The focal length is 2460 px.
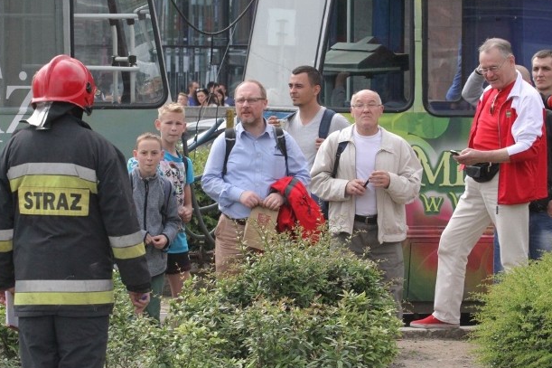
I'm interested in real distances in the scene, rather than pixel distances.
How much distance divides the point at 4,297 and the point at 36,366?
0.57m

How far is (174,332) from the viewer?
538 inches

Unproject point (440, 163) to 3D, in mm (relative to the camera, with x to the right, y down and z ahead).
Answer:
(1288, -163, 19267)

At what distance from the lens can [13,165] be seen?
35.2 feet

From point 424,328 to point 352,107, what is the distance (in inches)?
63.3

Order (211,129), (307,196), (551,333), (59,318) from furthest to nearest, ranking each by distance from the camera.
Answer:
(211,129), (307,196), (551,333), (59,318)

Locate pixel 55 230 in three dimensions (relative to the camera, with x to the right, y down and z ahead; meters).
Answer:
(-0.95, 0.20, 10.63)

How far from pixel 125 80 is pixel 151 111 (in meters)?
0.33

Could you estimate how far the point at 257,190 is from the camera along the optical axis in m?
16.3

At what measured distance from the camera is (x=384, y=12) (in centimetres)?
1938

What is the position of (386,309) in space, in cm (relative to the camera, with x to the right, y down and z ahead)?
(66, 75, 1463)

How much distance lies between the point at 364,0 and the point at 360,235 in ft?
10.2

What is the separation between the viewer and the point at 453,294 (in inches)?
674

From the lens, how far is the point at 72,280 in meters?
10.6

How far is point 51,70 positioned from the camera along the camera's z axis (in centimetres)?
1081

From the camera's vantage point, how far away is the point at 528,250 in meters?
16.8

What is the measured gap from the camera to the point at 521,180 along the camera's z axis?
16382 millimetres

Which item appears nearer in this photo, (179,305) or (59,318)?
(59,318)

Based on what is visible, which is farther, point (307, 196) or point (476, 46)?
point (476, 46)

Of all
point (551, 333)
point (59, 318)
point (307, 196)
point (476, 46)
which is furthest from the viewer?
point (476, 46)

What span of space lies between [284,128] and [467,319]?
11.0ft

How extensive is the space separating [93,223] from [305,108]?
22.7 ft

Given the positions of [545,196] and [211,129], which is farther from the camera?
[211,129]
